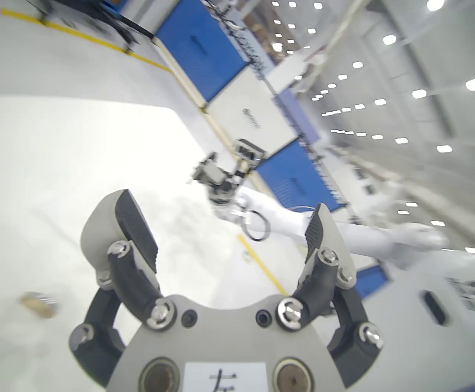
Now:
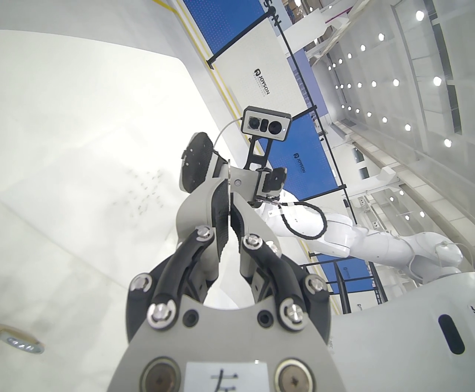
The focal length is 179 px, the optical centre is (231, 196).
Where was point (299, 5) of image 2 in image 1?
[279, 50]
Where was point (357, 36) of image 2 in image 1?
[336, 68]
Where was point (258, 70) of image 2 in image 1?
[246, 110]
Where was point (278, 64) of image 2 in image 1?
[263, 102]
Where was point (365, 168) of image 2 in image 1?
[371, 186]
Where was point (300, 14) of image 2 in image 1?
[281, 58]
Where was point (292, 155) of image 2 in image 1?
[290, 180]
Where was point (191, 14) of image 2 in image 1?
[185, 71]
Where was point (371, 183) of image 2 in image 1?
[377, 199]
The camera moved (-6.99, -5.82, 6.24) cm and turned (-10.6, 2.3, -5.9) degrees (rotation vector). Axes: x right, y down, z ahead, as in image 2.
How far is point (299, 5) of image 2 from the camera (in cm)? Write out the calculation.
Match in image 1: (279, 50)
Lens distortion: too large to triangulate
Estimated depth ≈ 464.3 cm
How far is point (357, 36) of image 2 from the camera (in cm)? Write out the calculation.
Match in image 1: (336, 68)
Lens distortion: too large to triangulate
Estimated depth ≈ 468.1 cm
